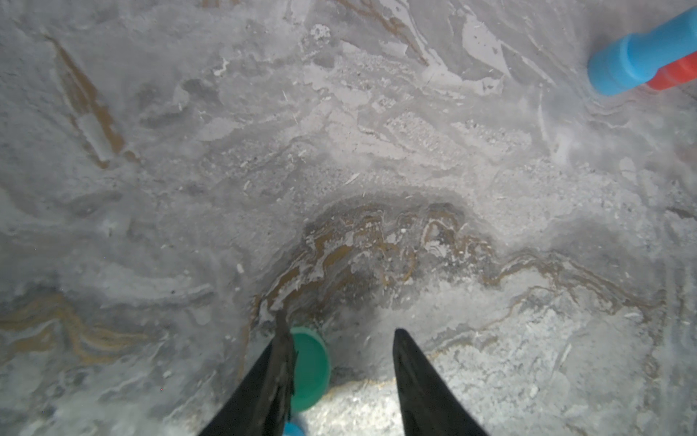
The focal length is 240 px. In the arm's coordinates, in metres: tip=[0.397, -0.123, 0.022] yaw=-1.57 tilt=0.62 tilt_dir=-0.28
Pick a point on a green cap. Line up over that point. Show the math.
Green cap: at (311, 367)
Going straight down, the gripper lands at: (338, 332)
Gap right in the picture ≈ -0.012 m
Gap up in the picture ≈ -0.009 m
Picture right, in the arm's axes = (cos(yaw), sin(yaw)) = (cos(-1.57), sin(-1.57)) = (0.001, -1.000)
Picture up, in the arm's axes = (-sin(yaw), cos(yaw)) = (1.000, 0.001)
Move = gap right × picture right + gap up × picture up = -0.012 × (0.001, -1.000) + (-0.009) × (1.000, 0.001) = (-0.009, 0.012) m
New position = tip + move = (0.397, -0.123) + (-0.009, 0.012) = (0.388, -0.111) m
Distance to move = √((-0.009)² + 0.012²) = 0.015 m
Already lined up (within 0.02 m)? 0.015 < 0.02, so yes
